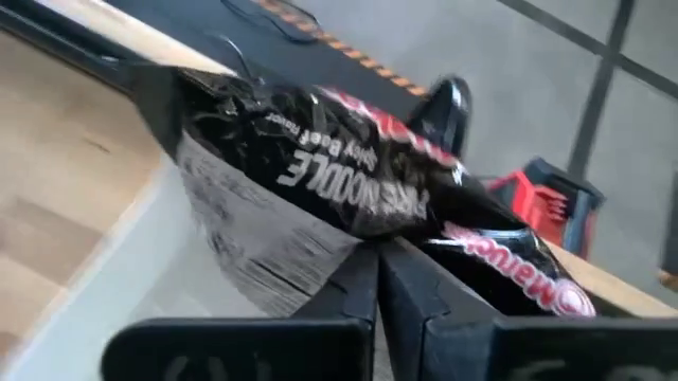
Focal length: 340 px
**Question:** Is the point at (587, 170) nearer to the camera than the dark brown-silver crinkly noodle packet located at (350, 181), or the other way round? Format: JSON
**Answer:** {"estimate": "dark brown-silver crinkly noodle packet located at (350, 181)"}

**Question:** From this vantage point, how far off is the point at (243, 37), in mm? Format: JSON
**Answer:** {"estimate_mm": 1182}

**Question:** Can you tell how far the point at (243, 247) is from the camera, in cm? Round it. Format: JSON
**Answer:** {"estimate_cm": 11}

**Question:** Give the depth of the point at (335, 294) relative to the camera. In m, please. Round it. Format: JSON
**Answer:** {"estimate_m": 0.07}

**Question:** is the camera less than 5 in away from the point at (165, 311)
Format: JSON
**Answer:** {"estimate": false}

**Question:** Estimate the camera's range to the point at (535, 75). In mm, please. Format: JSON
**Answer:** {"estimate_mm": 1371}

